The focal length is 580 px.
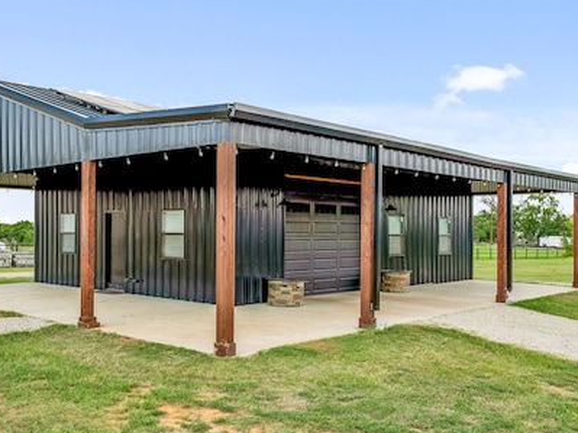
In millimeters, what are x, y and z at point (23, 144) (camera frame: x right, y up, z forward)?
(-4584, 1259, 9791)

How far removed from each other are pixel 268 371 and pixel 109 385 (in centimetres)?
164

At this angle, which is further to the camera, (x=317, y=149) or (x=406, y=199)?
(x=406, y=199)

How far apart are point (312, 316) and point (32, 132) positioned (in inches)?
223

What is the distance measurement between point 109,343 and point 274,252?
210 inches

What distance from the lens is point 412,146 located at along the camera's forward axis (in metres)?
10.3

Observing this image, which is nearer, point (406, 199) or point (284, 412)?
point (284, 412)

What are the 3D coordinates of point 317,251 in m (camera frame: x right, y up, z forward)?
(0.64, -0.79, 13.15)

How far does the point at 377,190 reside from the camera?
966 centimetres

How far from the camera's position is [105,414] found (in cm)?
438

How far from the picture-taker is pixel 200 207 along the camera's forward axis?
37.7ft

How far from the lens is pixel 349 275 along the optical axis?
1415 cm

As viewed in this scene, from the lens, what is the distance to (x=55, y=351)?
675 centimetres

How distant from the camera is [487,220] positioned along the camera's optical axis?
64.3 metres

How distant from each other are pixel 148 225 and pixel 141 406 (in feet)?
26.9

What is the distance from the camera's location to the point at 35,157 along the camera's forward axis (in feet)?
31.1

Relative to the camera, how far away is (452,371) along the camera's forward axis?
21.4ft

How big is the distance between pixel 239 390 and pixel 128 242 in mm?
8370

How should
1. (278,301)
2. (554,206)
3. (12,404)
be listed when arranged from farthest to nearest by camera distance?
(554,206), (278,301), (12,404)

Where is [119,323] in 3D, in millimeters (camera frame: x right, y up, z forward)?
(-2580, -1630, 8587)

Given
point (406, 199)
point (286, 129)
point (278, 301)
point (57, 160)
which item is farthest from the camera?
point (406, 199)

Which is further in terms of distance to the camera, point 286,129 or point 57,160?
point 57,160

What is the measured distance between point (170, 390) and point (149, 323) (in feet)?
12.0
